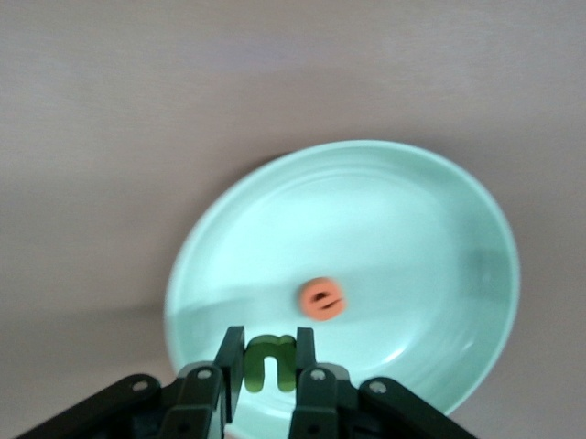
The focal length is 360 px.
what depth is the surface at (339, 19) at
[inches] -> 7.1in
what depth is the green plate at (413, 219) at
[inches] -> 8.2in
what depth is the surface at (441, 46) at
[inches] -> 7.4in
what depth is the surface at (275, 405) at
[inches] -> 8.9in
